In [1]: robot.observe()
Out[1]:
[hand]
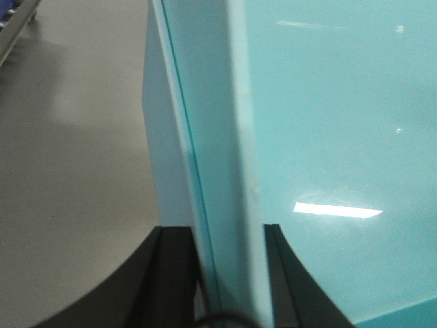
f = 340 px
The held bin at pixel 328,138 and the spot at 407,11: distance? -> Around 10.6 cm.
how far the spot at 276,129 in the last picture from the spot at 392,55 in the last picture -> About 10.1 cm.
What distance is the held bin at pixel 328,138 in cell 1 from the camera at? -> Roughly 19.7 cm from the viewpoint.
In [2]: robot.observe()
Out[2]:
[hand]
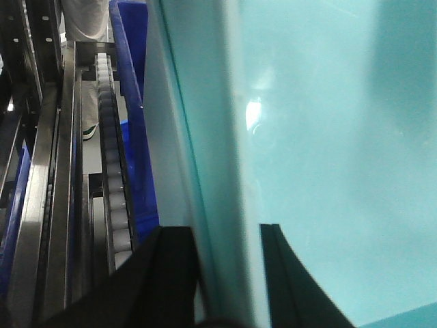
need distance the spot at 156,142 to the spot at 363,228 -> Looks like 13.6 cm.
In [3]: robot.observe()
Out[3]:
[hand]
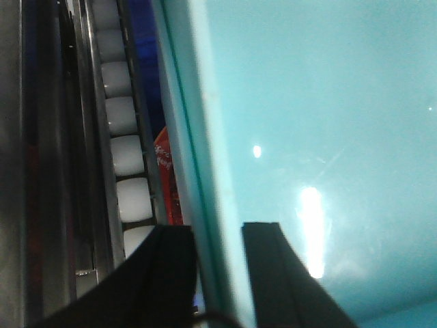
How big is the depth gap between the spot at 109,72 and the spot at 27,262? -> by 8.0 cm
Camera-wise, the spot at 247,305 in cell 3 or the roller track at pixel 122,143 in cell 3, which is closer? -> The spot at 247,305 in cell 3 is nearer.
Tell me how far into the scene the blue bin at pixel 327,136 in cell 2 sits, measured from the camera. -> The blue bin at pixel 327,136 in cell 2 sits about 20.4 cm away.
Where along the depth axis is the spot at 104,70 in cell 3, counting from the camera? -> Maybe 29.2 cm.
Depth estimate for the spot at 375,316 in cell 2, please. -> Roughly 21.4 cm.
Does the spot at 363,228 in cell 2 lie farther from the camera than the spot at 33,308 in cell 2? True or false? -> false
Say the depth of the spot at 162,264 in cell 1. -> It's about 8.8 cm away.
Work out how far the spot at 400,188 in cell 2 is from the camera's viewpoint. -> About 21.6 cm.
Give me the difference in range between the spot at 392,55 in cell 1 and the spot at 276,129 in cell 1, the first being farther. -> 3.3 cm more distance.
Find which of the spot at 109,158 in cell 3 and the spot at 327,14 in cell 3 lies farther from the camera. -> The spot at 109,158 in cell 3 is the more distant one.
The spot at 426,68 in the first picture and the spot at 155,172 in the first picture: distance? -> Straight line: 19.6 cm.
